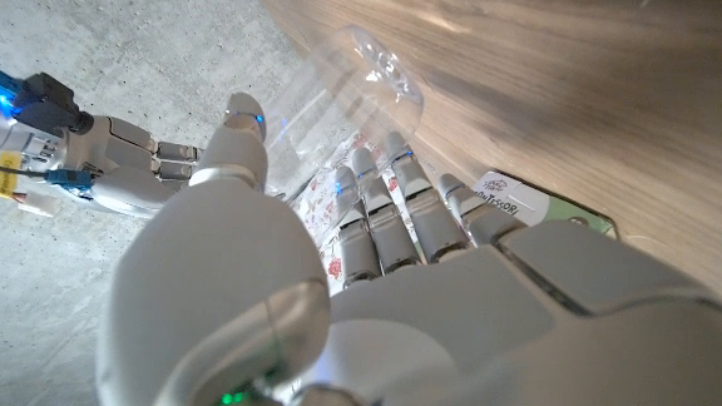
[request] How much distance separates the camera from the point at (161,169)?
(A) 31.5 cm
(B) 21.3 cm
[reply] A
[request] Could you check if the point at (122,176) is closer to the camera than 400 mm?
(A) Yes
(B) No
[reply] A
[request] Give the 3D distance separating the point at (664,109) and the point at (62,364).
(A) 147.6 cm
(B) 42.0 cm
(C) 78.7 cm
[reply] A
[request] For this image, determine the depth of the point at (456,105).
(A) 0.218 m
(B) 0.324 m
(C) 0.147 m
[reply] A
